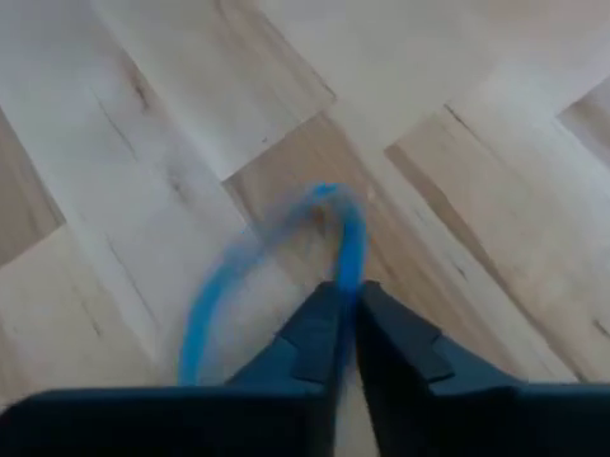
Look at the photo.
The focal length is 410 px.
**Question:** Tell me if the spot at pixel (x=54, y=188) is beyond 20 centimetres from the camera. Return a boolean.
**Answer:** False

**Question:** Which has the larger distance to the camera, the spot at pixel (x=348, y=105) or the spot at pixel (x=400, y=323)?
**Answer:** spot at pixel (x=348, y=105)

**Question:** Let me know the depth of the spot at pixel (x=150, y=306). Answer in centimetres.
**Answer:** 11.6

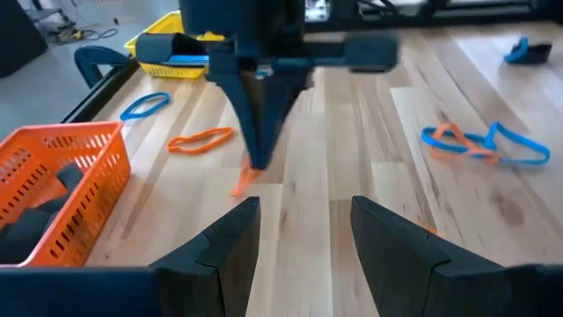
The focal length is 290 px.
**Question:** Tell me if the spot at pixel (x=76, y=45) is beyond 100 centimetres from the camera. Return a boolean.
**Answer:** True

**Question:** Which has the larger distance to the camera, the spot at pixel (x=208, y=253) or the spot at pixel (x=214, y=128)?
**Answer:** spot at pixel (x=214, y=128)

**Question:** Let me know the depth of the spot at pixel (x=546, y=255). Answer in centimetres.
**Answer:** 21.2

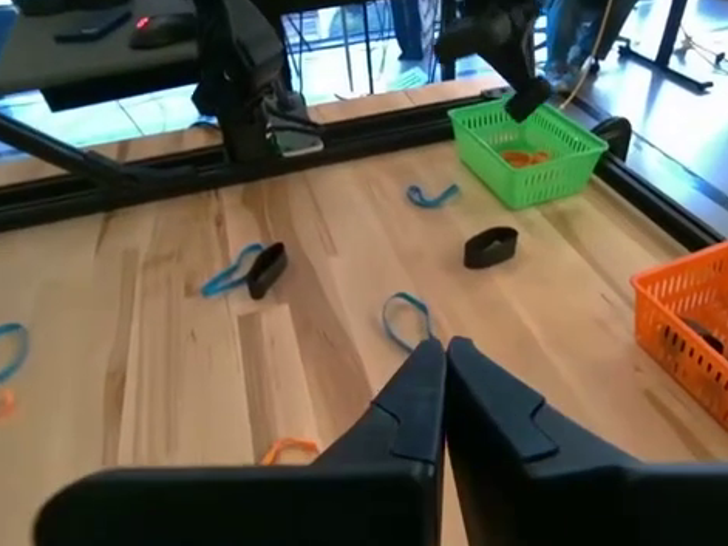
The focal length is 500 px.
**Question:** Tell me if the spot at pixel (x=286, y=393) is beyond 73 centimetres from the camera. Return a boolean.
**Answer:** False

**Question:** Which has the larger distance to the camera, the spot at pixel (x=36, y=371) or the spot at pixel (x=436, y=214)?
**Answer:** spot at pixel (x=436, y=214)

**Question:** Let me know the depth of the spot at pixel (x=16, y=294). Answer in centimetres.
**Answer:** 48.6

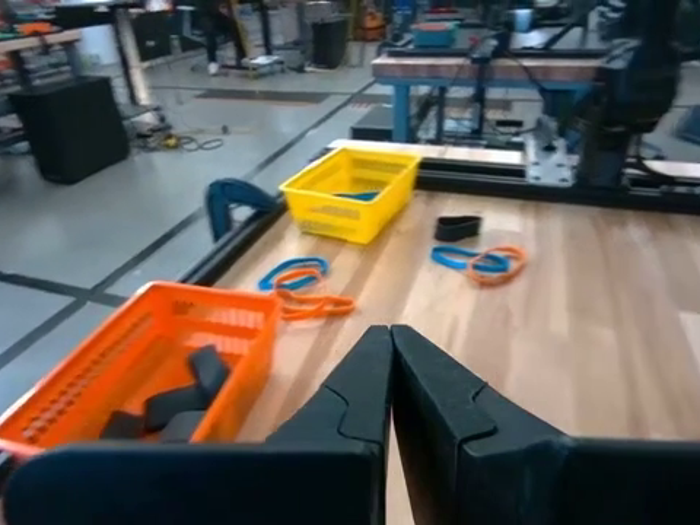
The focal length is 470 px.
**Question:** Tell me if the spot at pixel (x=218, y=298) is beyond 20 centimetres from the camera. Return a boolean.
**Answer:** True

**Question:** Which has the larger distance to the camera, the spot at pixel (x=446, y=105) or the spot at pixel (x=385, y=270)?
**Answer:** spot at pixel (x=446, y=105)

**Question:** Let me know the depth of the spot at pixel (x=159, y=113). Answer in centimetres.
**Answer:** 420.3

